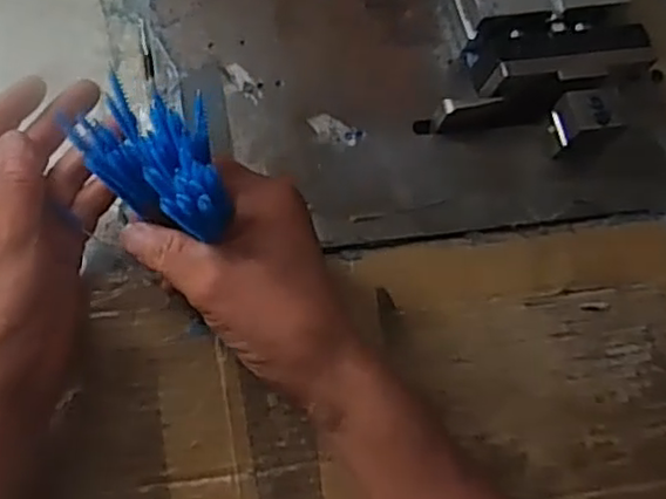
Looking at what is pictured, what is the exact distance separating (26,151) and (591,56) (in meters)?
0.329

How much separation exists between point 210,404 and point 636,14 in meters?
0.389

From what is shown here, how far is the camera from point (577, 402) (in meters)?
0.452

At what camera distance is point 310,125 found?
0.461 meters

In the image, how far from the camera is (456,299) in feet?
1.467

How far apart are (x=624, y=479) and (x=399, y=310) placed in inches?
5.35

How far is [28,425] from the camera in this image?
0.338m

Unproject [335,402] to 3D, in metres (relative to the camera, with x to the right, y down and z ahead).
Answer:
(-0.002, 0.064, 0.347)

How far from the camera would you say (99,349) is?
0.402 metres

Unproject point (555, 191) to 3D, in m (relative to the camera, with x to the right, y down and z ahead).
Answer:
(0.128, -0.039, 0.477)

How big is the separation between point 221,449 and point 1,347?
133mm

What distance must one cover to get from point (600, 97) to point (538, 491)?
0.218m

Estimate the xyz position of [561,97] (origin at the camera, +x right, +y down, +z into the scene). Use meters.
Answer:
(0.131, -0.093, 0.463)

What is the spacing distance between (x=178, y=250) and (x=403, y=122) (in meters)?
0.185

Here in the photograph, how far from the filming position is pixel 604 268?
1.555 feet

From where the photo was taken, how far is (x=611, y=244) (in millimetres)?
477

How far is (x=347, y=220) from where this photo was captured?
447mm

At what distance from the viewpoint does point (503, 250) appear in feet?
1.492
